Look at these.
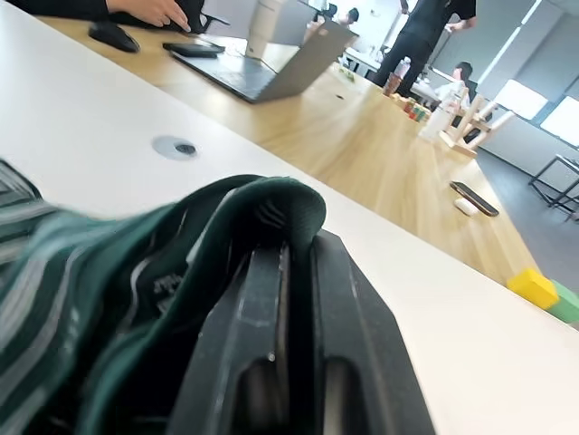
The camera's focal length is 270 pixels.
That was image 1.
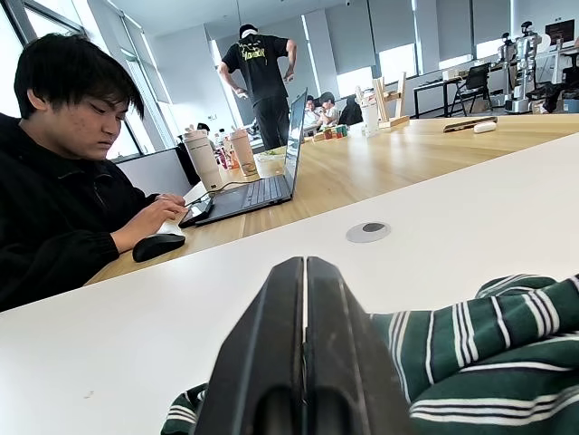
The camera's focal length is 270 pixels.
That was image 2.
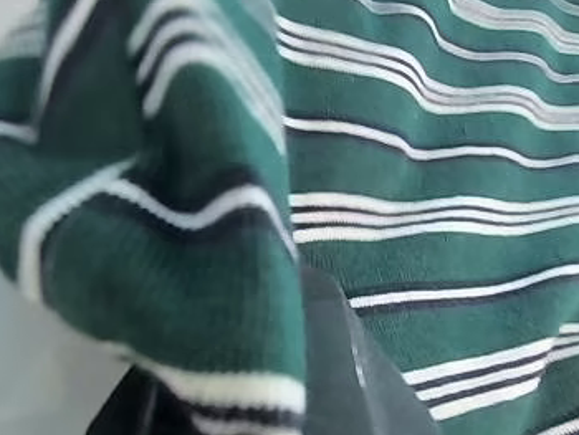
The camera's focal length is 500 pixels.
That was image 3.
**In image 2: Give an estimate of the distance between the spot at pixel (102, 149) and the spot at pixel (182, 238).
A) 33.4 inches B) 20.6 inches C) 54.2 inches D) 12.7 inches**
D) 12.7 inches

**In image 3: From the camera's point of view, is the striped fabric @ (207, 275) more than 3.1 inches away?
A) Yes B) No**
B) No

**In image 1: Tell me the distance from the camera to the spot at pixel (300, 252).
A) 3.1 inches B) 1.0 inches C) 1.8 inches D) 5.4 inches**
A) 3.1 inches

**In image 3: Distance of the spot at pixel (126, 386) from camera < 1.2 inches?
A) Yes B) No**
B) No

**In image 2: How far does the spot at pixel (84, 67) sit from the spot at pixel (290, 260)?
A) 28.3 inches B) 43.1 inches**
A) 28.3 inches

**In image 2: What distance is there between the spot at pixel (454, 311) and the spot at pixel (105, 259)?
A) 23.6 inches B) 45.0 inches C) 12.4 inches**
A) 23.6 inches

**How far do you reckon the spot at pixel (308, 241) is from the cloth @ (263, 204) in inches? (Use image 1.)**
0.7 inches.

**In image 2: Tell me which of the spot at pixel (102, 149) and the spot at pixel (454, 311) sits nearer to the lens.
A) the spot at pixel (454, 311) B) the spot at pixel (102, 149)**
A) the spot at pixel (454, 311)

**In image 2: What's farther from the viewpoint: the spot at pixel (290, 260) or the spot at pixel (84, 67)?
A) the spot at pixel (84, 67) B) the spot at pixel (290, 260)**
A) the spot at pixel (84, 67)

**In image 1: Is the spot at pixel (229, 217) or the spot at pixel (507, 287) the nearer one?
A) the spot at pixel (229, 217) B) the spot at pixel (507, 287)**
A) the spot at pixel (229, 217)

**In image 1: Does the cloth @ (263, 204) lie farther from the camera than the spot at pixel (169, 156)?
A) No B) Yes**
A) No

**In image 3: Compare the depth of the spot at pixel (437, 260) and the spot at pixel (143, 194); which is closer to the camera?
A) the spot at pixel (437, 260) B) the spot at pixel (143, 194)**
B) the spot at pixel (143, 194)

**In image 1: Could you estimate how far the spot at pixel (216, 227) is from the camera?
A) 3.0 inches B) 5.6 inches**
A) 3.0 inches

